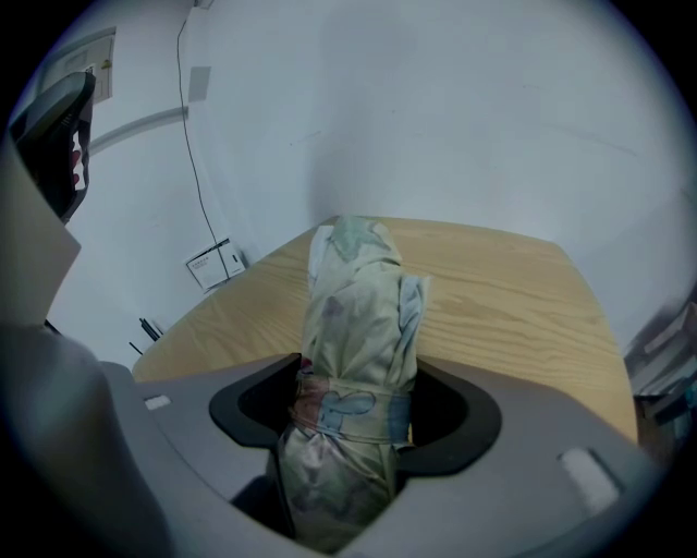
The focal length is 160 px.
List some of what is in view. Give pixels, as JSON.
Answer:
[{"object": "umbrella", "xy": [354, 326]}, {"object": "table", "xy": [512, 293]}]

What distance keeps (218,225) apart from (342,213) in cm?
83.4

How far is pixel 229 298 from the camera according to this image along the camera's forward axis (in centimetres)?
24.5

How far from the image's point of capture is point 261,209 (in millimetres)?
670

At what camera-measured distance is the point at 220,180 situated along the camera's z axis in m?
0.722

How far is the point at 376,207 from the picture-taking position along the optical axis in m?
0.415

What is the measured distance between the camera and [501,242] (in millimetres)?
241

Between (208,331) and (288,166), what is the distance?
53.0 cm

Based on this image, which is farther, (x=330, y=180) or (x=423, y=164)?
(x=330, y=180)

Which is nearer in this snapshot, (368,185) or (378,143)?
(378,143)

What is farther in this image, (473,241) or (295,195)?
(295,195)

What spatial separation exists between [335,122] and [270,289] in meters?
0.424

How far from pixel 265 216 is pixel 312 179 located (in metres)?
0.356

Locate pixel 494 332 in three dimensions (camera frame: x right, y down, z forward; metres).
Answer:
(0.142, 0.057, 0.127)

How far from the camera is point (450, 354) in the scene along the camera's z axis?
0.124 m

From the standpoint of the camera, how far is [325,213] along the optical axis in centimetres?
51.1

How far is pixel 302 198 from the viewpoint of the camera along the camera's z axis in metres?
0.524

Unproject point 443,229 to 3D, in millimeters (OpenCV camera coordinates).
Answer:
(194, -96, 311)
